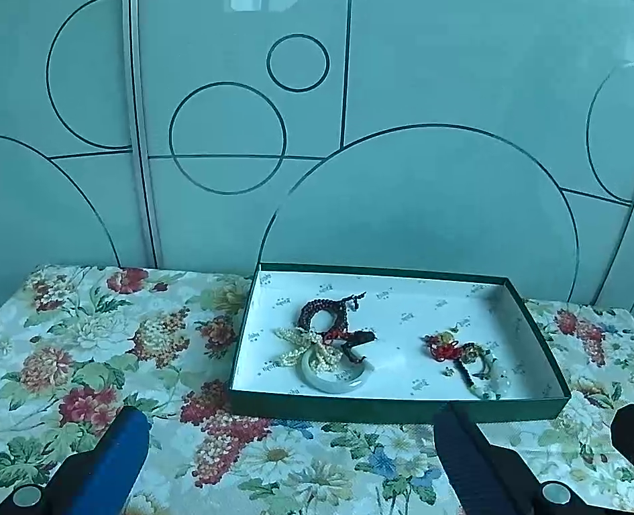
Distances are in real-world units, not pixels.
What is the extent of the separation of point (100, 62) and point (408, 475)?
1.899ft

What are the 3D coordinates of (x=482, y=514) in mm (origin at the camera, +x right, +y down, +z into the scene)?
(38, 55, 72)

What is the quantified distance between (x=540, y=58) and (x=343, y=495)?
0.528 metres

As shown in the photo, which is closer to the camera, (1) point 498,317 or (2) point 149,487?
(2) point 149,487

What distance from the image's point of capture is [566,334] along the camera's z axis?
1.559 ft

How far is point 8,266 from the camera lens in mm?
600

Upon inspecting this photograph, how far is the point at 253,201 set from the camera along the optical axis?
1.767 feet

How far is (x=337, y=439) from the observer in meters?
0.331

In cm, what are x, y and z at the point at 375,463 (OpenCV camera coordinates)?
(5.1, 17.0, 31.1)

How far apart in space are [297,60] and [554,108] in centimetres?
33.1

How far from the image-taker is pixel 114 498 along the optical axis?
3.04 inches

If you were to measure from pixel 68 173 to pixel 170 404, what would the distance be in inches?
15.23

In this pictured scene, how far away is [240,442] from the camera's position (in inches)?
12.63

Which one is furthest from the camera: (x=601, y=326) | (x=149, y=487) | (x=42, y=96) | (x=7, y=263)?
(x=7, y=263)

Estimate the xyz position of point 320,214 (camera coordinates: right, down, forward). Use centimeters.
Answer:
(0.5, -5.6, 54.5)

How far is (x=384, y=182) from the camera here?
20.40 inches

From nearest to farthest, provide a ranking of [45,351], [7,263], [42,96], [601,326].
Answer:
[45,351] < [42,96] < [601,326] < [7,263]

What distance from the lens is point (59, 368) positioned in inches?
14.51

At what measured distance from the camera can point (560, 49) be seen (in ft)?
1.339

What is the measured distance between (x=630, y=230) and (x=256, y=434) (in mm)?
629

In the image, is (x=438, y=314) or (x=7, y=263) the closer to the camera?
(x=438, y=314)

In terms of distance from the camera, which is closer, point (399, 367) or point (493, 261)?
point (399, 367)

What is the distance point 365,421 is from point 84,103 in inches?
20.47
